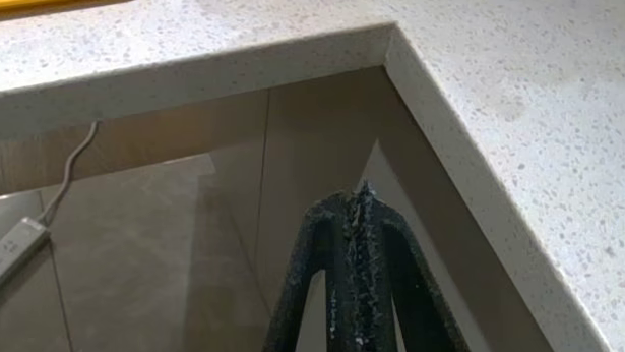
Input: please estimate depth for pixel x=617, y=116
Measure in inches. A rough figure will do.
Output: 15 inches
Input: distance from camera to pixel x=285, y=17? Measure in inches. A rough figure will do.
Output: 16 inches
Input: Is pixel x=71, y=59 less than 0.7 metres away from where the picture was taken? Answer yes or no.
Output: yes
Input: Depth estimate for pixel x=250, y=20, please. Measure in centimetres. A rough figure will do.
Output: 41 centimetres
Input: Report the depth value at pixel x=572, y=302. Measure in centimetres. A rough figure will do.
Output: 32 centimetres
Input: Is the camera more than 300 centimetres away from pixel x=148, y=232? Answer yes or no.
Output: no
